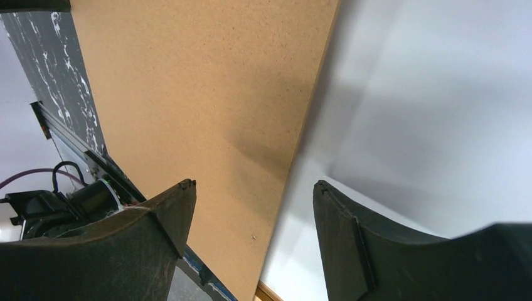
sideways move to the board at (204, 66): Left by 3.1 centimetres.
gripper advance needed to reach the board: 7.4 centimetres.
